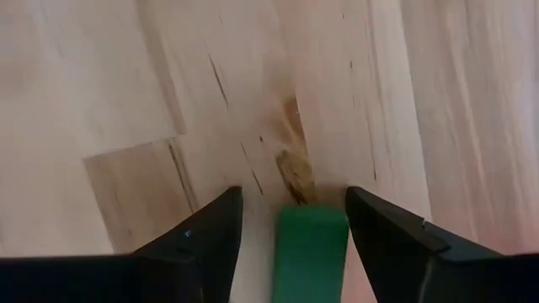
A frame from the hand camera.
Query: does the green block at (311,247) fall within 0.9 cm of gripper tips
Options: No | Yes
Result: No
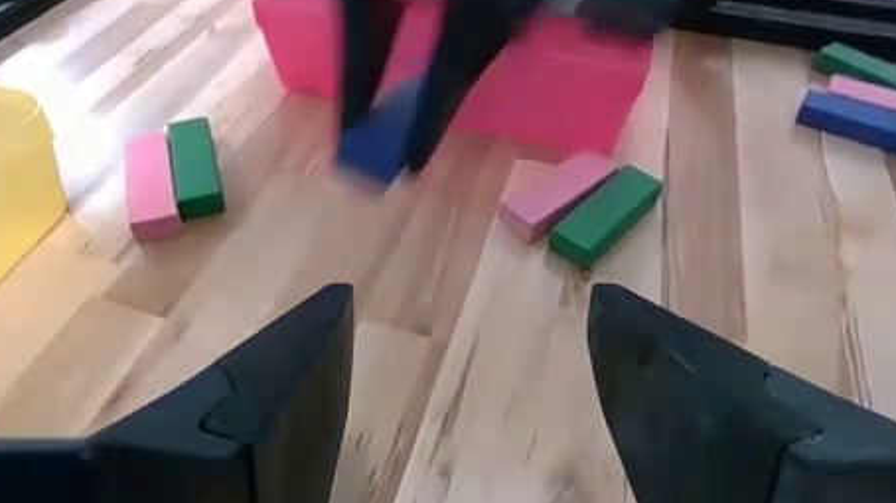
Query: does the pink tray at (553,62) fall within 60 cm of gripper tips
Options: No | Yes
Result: Yes
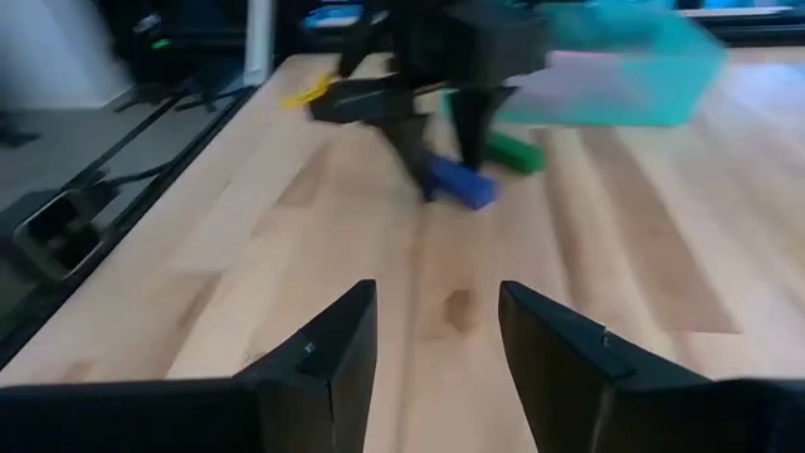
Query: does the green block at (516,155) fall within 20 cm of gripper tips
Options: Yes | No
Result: No
